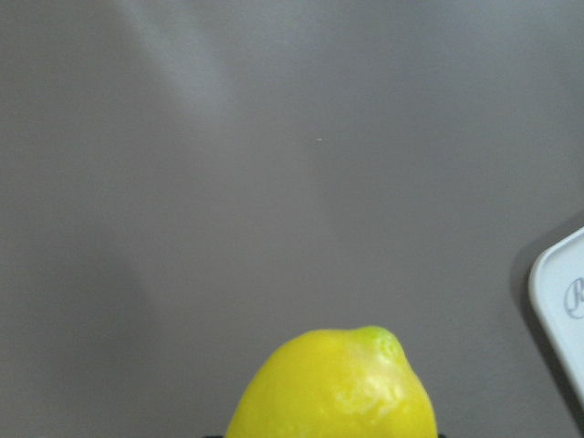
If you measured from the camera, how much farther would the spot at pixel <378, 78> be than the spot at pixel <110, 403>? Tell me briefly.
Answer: Looks like 0.071 meters.
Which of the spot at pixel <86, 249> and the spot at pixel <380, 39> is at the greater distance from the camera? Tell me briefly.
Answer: The spot at pixel <380, 39>.
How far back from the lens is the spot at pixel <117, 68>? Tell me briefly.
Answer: Roughly 0.298 meters from the viewpoint.
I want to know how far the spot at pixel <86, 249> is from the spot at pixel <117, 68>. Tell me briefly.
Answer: Around 0.128 meters.
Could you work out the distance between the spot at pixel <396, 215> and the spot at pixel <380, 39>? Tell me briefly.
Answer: Roughly 0.144 meters in a straight line.
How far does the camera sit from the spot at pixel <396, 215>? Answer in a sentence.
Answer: It's about 0.320 meters away.
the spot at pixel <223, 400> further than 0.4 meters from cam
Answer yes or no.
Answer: No.
